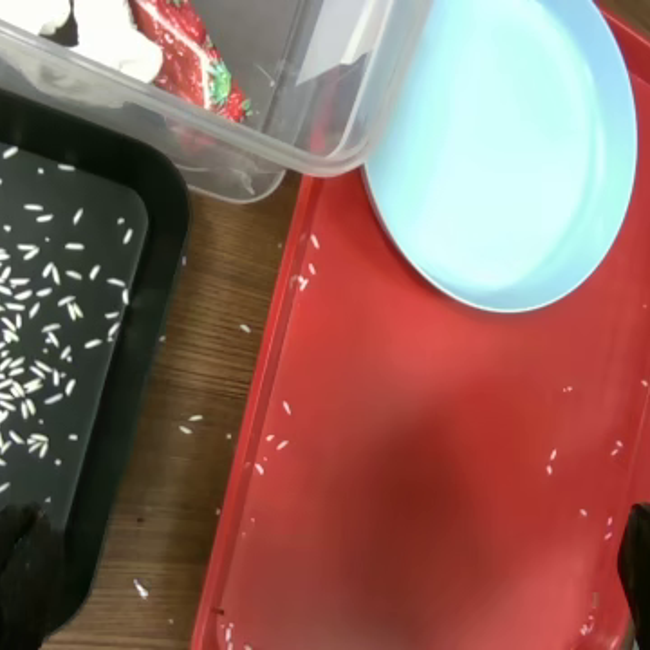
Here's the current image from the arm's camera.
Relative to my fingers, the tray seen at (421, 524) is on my right.
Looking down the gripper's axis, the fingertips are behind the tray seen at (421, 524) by 17.3 cm.
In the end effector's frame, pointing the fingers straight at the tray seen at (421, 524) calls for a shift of 4.6 cm right and 17.0 cm down.
